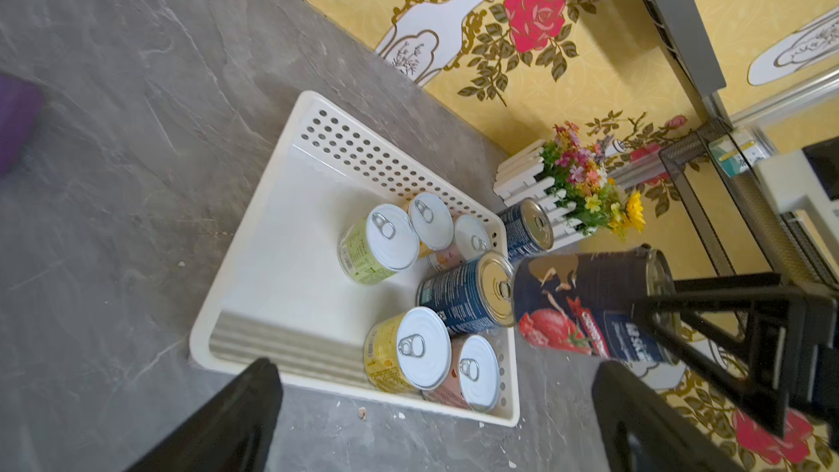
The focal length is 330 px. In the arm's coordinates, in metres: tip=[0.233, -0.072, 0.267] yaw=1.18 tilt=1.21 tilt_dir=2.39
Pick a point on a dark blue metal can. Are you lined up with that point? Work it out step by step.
Dark blue metal can: at (467, 294)
Spot straight below the gripper: (199, 414)
Offset right in the picture ≈ 0.215 m
Offset up in the picture ≈ 0.111 m
Picture right, in the arm's axes = (cos(yaw), sin(yaw)) = (cos(1.18), sin(1.18)) = (0.381, 0.925)
Picture up, in the arm's axes = (-sin(yaw), cos(yaw)) = (-0.925, 0.381)
Move = offset right × picture right + offset up × picture up = 0.215 × (0.381, 0.925) + 0.111 × (-0.925, 0.381) = (-0.021, 0.241) m
Target = tip + move = (0.233, -0.072) + (-0.021, 0.241) = (0.212, 0.169) m
Distance to move = √((-0.021)² + 0.241²) = 0.242 m
Lined up (within 0.02 m)? 0.242 ≥ 0.02, so no
